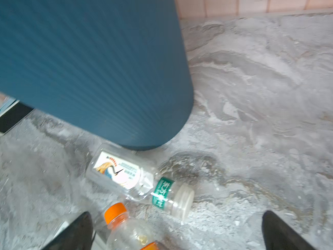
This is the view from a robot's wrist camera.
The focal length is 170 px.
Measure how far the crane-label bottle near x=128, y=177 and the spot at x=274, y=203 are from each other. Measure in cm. Somewhere around 19.9 centimetres.
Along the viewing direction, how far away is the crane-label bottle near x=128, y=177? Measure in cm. 24.4 centimetres from the camera.
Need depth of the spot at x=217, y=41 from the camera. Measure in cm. The spot at x=217, y=41 sits about 36.5 centimetres away.
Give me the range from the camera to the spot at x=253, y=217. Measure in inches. It's 8.9 inches away.
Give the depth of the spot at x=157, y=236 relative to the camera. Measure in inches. Roughly 10.1 inches from the viewpoint.
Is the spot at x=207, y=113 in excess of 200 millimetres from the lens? yes
